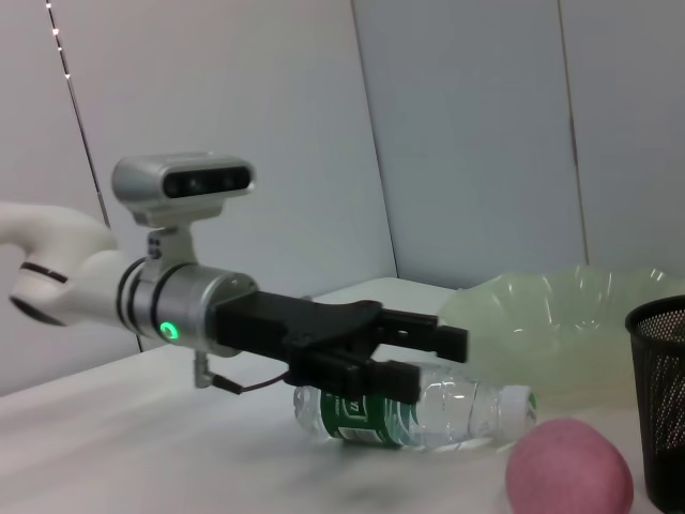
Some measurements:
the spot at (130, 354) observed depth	871mm
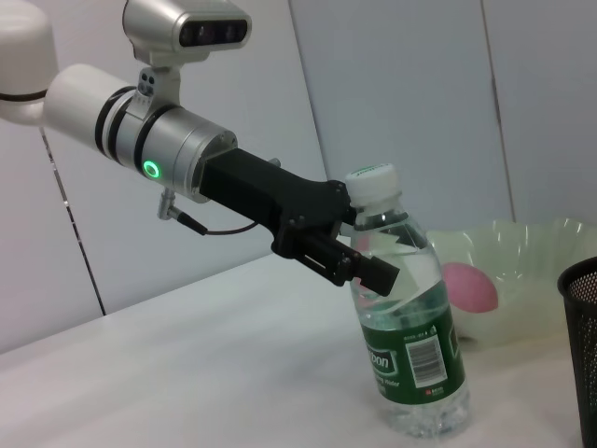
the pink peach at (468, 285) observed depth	469mm
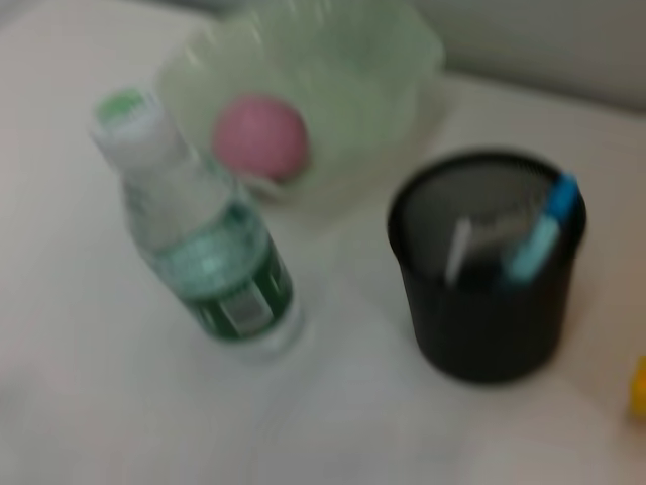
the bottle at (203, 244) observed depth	276mm
